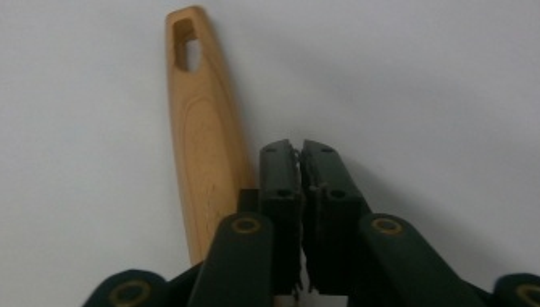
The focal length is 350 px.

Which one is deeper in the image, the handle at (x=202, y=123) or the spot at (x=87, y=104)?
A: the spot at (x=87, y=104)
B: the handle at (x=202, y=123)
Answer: A
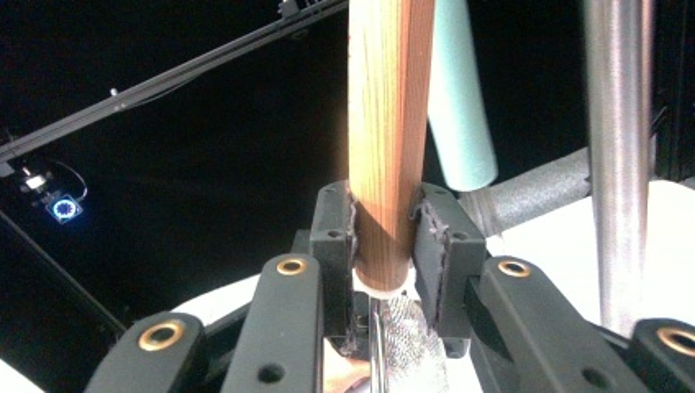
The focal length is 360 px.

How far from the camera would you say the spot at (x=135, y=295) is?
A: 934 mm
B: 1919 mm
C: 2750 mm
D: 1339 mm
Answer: D
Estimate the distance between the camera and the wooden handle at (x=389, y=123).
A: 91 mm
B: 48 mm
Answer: A
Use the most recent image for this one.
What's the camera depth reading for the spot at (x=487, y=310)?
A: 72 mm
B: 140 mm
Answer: A
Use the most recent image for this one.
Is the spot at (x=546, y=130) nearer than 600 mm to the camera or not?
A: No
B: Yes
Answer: A
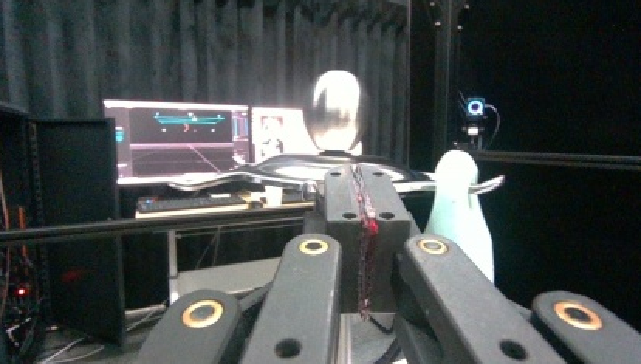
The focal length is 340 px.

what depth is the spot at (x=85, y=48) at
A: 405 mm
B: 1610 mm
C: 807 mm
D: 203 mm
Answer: B
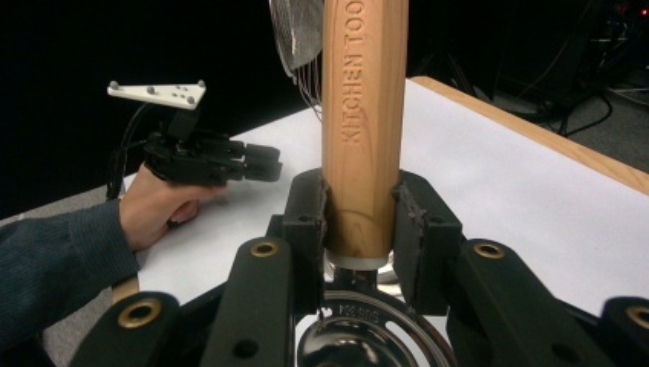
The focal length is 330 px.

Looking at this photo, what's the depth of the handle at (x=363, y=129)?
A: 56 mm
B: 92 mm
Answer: B
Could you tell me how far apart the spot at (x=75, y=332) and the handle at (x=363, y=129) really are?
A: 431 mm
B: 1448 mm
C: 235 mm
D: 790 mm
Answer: B
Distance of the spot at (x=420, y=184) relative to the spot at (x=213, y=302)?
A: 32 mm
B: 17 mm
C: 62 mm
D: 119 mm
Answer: C
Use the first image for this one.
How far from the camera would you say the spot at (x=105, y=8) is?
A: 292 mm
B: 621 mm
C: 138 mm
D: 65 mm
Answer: C
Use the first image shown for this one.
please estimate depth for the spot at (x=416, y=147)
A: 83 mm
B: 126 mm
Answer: B
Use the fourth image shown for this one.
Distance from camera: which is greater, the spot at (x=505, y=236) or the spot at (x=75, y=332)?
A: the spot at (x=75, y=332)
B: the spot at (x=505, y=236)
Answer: A
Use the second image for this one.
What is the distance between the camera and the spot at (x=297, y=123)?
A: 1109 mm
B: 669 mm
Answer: A
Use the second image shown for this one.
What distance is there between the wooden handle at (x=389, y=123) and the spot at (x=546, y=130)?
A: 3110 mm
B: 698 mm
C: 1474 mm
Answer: C
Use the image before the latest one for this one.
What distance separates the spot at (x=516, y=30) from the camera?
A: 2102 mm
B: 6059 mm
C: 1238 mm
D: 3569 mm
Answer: C
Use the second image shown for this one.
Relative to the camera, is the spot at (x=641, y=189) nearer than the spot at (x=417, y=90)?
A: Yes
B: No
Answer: B
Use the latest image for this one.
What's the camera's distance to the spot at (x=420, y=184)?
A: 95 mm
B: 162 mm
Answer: A
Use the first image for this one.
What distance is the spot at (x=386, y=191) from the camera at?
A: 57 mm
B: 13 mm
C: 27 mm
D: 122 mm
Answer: D
